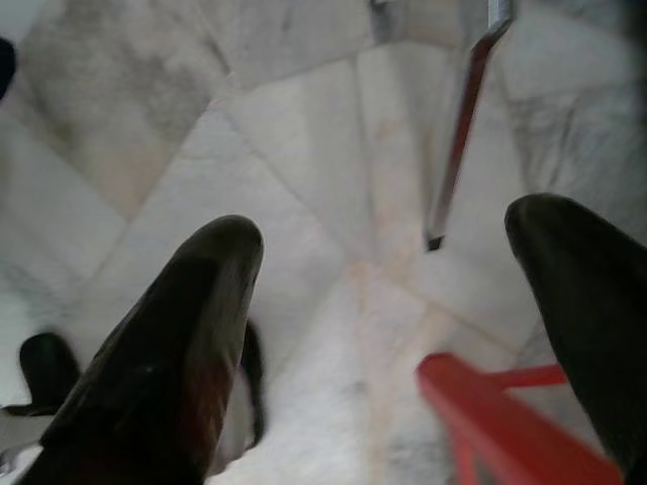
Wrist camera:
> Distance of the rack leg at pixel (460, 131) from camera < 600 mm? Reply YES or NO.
YES.
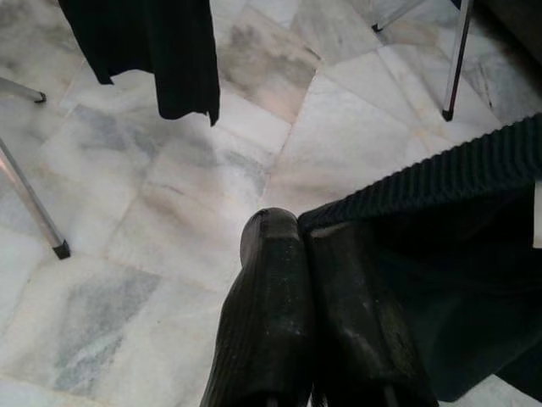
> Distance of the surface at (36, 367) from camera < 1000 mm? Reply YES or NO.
YES.
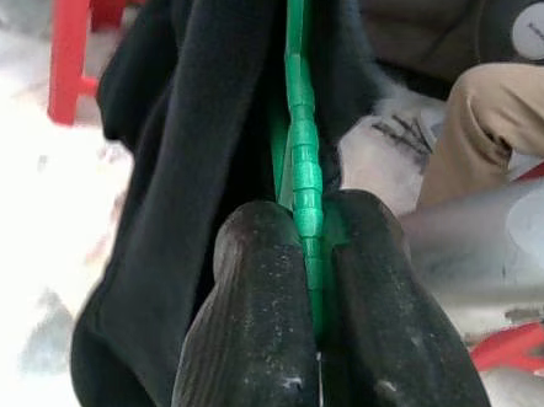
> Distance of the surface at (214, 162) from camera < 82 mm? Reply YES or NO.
NO.
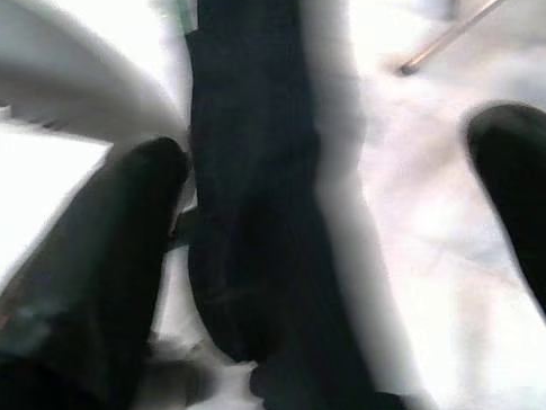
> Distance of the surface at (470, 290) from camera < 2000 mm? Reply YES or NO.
YES.
